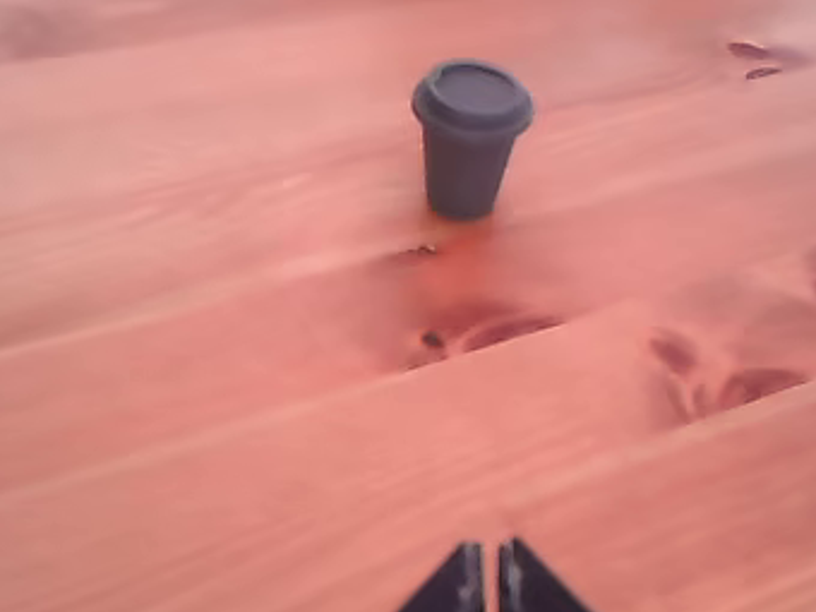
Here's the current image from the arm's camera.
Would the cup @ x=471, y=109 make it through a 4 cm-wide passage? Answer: Yes.
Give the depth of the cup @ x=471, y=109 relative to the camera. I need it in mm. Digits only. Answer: 315
